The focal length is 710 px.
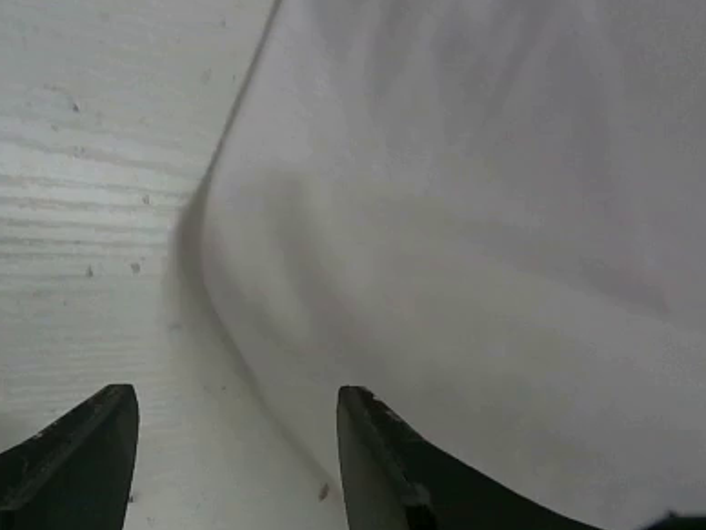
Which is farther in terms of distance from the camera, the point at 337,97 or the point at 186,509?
the point at 337,97

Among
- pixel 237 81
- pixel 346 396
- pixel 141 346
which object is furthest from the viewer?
pixel 237 81

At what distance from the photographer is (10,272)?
0.165 metres

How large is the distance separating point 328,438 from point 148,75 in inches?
4.91

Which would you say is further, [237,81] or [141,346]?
[237,81]

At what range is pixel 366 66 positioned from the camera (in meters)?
0.256

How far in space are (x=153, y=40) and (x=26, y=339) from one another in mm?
91

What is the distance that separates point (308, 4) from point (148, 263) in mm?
107

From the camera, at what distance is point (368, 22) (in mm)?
258

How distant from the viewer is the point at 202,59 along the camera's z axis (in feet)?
0.691

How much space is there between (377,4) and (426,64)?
0.028m

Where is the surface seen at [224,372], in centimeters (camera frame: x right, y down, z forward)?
(-3.8, 3.2, 20.8)

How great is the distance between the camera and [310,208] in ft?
0.760

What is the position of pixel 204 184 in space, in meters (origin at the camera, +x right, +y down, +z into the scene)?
(-0.044, -0.023, 0.208)

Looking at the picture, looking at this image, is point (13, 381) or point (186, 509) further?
point (186, 509)

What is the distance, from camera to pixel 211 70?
8.37 inches

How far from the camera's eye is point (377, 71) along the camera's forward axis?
259 millimetres

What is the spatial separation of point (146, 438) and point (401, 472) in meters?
0.114

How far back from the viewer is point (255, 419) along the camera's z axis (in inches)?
8.43

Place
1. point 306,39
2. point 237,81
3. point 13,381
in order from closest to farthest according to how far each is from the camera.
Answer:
point 13,381 < point 237,81 < point 306,39

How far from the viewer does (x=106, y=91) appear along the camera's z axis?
188mm

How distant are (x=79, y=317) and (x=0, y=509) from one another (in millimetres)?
105

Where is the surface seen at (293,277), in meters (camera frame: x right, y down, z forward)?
(-0.019, 0.004, 0.225)
